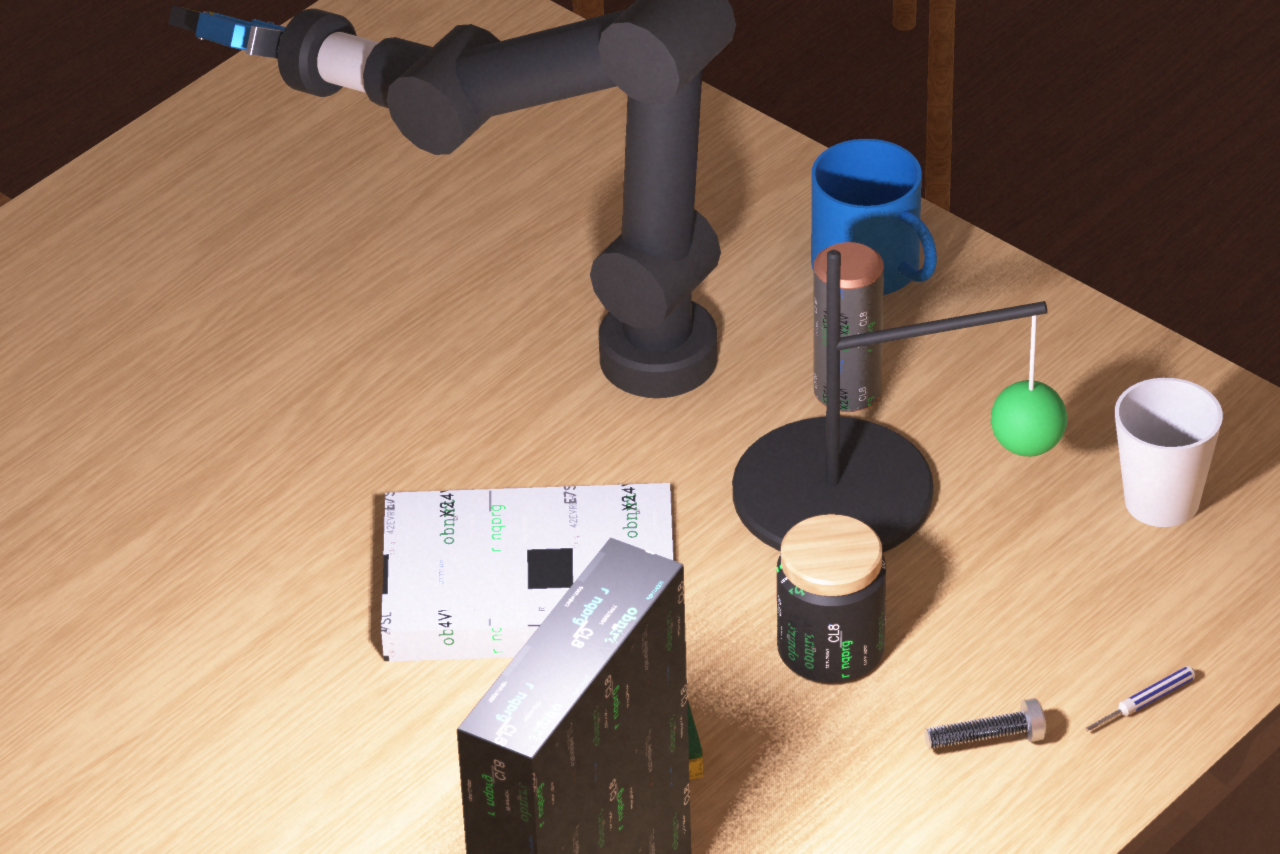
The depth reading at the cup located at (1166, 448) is 3.23 m.
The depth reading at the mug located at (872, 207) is 3.44 m.
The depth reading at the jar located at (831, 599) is 3.13 m.
